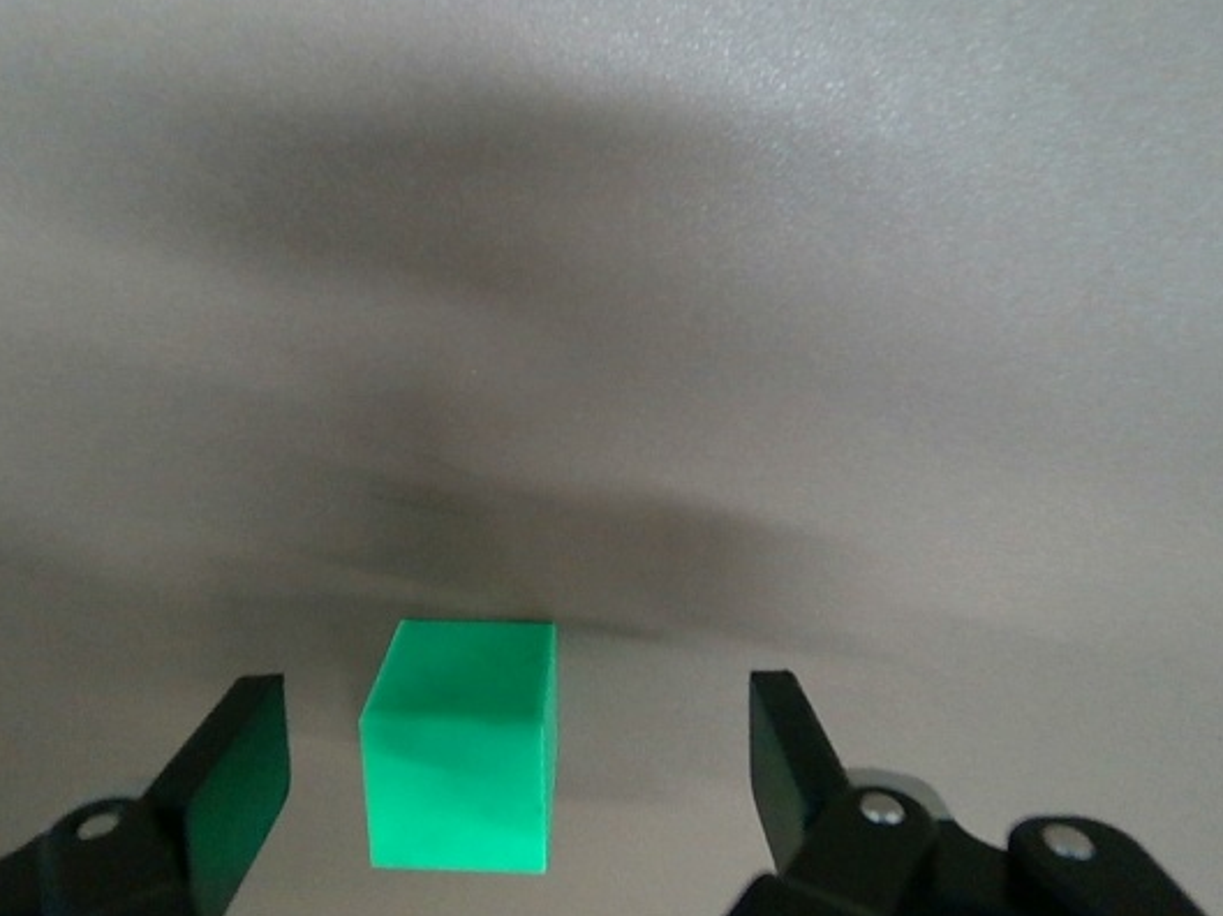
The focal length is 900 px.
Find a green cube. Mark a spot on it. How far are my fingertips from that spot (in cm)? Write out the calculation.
Where the fingertips would meet: at (517, 699), depth ~ 16.4 cm
Green cube: at (458, 743), depth ~ 16.5 cm
Ahead = object depth - fingertip depth = 16.5 - 16.4 = 0.1 cm
Right of the fingertips ~ -1.1 cm
Down from the fingertips ~ 0.9 cm
Total distance = sqrt(ahead**2 + right**2 + down**2) = sqrt(0.1**2 + (-1.1)**2 + 0.9**2) = 1.4 cm
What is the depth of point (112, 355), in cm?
18.6
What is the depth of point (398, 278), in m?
0.179
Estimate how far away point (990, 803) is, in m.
0.208
